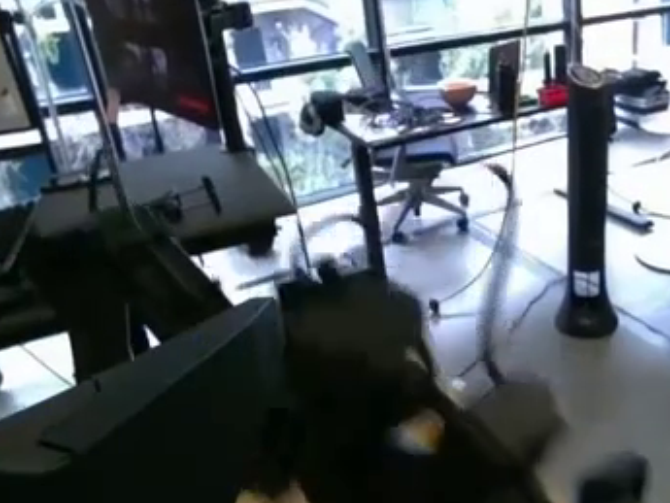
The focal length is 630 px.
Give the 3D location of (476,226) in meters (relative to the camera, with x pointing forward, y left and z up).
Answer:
(3.455, -0.797, 0.140)

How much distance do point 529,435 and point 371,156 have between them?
2486 millimetres

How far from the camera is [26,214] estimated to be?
1.488 metres

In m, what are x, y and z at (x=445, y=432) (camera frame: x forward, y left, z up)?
(0.269, -0.048, -0.077)

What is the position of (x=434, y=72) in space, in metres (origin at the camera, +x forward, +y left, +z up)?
(4.169, -0.672, 1.210)

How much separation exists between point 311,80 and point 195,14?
9.645 feet

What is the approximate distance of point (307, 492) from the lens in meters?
0.326

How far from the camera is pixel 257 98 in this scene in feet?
12.618

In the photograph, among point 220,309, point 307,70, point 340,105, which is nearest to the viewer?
point 220,309

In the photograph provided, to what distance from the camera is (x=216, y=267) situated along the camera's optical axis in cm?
319.7

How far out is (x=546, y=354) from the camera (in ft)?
7.563

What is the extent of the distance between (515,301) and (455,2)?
7.683 feet

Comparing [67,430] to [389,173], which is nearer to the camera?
[67,430]

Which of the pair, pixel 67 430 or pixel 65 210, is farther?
pixel 65 210

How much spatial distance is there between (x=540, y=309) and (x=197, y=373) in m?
2.671

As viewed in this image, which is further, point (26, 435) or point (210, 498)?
point (210, 498)

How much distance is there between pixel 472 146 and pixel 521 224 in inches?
35.32

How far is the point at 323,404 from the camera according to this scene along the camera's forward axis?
0.291 meters

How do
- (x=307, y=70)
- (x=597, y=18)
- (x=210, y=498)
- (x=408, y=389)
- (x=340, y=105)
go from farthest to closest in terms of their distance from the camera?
(x=597, y=18), (x=307, y=70), (x=340, y=105), (x=408, y=389), (x=210, y=498)

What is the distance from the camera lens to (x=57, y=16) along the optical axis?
10.837ft

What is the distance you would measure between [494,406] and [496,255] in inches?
115.67

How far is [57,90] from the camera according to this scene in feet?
11.176

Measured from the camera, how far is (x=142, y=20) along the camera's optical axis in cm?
121.3
